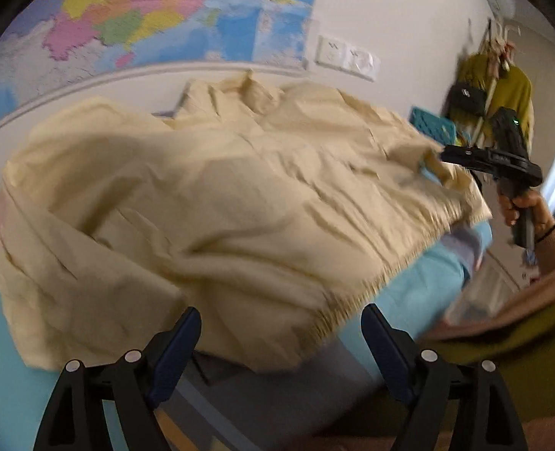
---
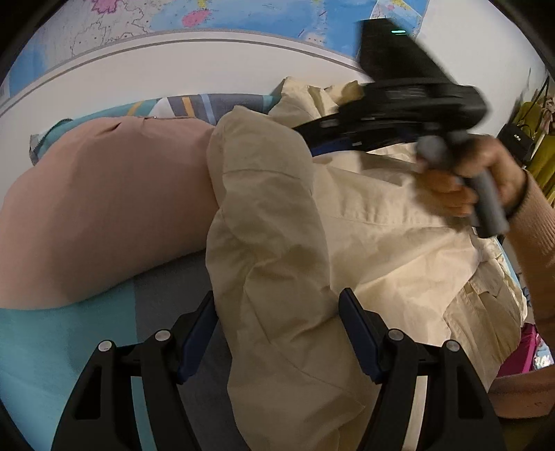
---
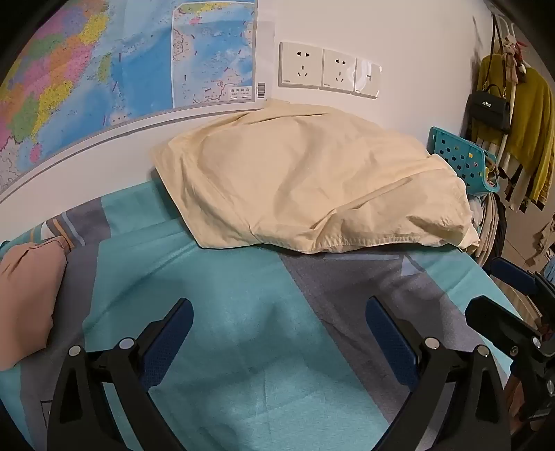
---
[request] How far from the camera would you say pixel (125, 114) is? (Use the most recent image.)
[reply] 8.8 inches
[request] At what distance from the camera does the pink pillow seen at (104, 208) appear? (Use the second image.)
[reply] 4.4 inches
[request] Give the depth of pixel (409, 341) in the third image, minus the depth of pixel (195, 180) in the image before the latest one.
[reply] -3.4 inches
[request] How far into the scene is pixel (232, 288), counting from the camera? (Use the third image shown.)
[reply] 8.0 inches
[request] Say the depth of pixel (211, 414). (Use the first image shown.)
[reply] 4.9 inches
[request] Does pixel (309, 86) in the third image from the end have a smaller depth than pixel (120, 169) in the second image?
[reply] no
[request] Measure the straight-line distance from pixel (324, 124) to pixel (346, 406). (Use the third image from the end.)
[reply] 17.5 inches
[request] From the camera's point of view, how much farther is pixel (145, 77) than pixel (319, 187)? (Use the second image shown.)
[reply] 1.6 inches
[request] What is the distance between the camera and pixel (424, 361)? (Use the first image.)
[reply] 2.3 inches
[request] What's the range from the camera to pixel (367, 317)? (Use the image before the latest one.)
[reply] 3.3 inches
